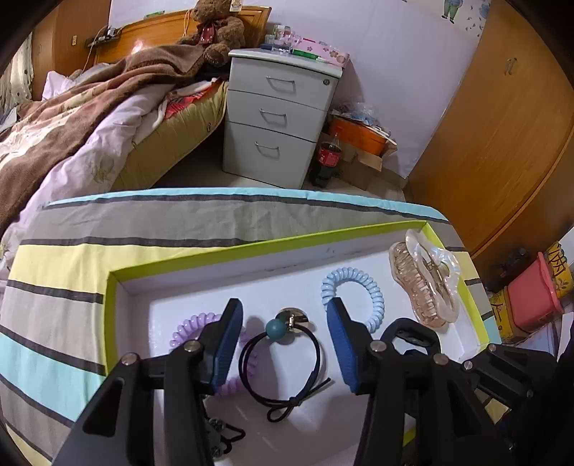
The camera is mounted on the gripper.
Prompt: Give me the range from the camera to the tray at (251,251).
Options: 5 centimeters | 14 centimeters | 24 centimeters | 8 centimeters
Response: 14 centimeters

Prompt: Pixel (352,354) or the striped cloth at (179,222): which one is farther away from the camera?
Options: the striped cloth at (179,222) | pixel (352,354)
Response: the striped cloth at (179,222)

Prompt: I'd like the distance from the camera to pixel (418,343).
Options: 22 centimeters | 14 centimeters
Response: 14 centimeters

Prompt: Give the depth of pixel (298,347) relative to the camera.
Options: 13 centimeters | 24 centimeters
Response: 13 centimeters

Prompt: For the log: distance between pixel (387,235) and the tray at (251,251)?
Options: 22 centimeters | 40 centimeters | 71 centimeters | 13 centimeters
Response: 13 centimeters

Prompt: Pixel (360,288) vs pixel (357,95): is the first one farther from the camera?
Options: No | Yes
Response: No

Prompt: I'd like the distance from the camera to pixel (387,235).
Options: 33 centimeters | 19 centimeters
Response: 19 centimeters

